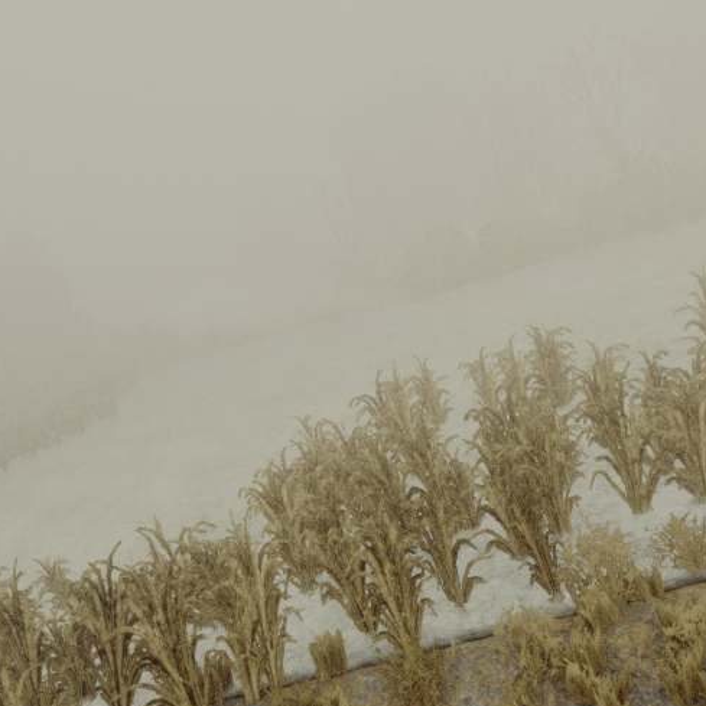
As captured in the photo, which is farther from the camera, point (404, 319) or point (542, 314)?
point (404, 319)

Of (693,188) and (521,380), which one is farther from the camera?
(693,188)

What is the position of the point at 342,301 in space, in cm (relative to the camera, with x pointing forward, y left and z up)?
(3115, 63, 338)

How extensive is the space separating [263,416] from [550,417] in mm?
12070

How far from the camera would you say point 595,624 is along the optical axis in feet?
13.1

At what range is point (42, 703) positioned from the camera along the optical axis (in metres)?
5.07

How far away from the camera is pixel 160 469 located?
15016 millimetres

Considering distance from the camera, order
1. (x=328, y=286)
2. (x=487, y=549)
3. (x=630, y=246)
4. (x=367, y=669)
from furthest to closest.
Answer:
1. (x=328, y=286)
2. (x=630, y=246)
3. (x=487, y=549)
4. (x=367, y=669)

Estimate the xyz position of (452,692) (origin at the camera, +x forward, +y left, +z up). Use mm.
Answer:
(3860, -879, -2988)

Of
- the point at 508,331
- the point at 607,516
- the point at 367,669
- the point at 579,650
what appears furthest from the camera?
the point at 508,331

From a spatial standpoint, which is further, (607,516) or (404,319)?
(404,319)

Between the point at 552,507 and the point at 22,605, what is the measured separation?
22.2ft

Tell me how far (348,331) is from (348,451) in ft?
65.1

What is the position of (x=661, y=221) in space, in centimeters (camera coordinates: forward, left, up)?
(2153, -1438, 604)

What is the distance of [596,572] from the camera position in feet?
14.4

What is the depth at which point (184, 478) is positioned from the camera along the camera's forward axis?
44.2 feet

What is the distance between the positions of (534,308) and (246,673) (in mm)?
15957

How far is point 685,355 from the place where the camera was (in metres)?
9.42

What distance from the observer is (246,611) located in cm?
491

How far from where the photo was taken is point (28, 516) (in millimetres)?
15137
